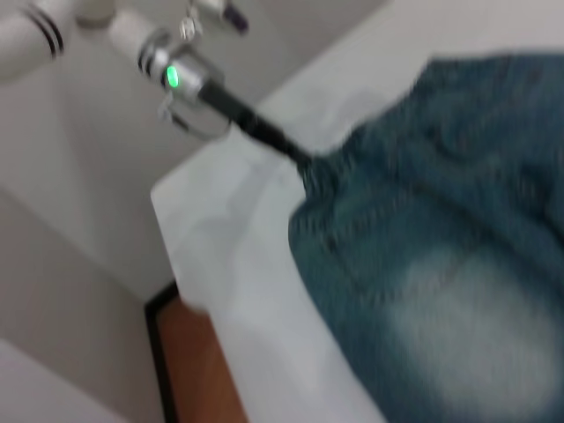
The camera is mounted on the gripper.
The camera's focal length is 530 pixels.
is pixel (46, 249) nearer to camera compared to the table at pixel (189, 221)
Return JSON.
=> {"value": false}
